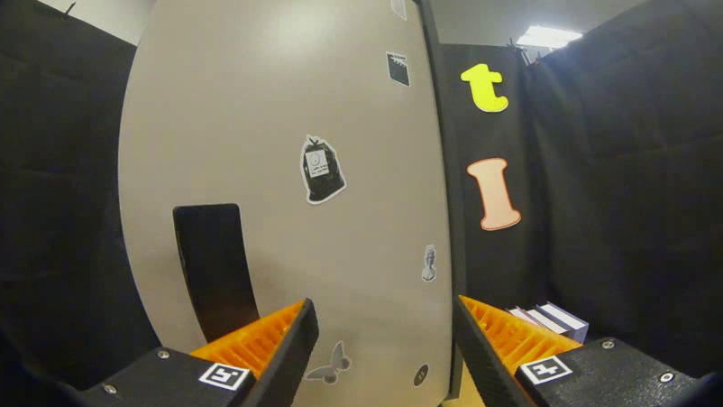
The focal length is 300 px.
Input: does the spot at pixel (477,118) sit further than 0.7 m away from the lens
Return a boolean.
Output: True
Input: Does the spot at pixel (548,201) fall at a range of less than 0.71 m from the camera? Return a boolean.
Output: False
Input: Could you tell me how far apart the spot at pixel (603,154) and the spot at pixel (535,150) really are in metres?
Output: It comes to 0.322 m.
Input: If I'm looking through this camera, how far away is the spot at pixel (535,150) in metres?
Output: That's 1.030 m.
Input: Give me the depth of the spot at pixel (609,138). Report lengths in metres.
Output: 0.702 m.
Input: Give me the direct distance from the spot at pixel (481,348) to the spot at pixel (609,138). Report lengths in metres.
Output: Estimated: 1.027 m.
